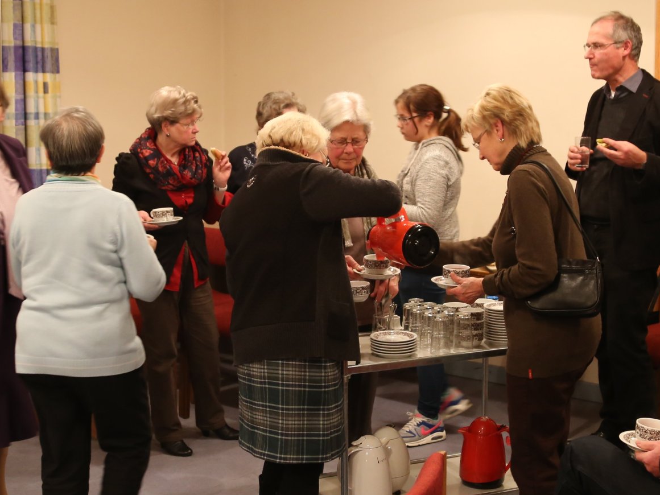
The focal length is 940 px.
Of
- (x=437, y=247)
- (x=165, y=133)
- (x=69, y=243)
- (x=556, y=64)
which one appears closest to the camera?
(x=69, y=243)

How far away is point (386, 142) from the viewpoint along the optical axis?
5.64 meters

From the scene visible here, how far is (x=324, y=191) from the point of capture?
246cm

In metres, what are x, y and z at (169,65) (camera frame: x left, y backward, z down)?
(1.06, -6.19, -1.21)

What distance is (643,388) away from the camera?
156 inches

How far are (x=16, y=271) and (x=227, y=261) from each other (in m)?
0.61

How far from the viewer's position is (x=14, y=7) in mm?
5150

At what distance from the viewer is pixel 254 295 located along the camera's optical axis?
2561mm

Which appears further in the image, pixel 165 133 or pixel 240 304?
pixel 165 133

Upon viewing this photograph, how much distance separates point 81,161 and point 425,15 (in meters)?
3.24

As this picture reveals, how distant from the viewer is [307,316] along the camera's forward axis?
2.55 meters

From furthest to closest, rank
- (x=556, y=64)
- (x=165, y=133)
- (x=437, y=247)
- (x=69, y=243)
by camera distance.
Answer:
1. (x=556, y=64)
2. (x=165, y=133)
3. (x=437, y=247)
4. (x=69, y=243)

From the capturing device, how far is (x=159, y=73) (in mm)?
6135

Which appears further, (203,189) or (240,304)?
(203,189)

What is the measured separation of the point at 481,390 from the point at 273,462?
2.54m

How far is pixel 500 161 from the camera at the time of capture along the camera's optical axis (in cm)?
278

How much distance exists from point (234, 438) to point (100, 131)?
2.09 metres

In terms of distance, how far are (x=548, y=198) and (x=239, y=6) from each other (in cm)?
418

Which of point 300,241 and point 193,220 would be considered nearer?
point 300,241

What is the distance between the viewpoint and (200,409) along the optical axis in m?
4.31

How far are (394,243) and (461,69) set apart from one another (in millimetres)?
2542

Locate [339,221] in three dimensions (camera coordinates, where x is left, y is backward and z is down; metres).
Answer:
(-0.03, -2.58, -0.07)

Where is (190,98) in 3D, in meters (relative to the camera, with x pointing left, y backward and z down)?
(0.58, -3.86, -0.62)
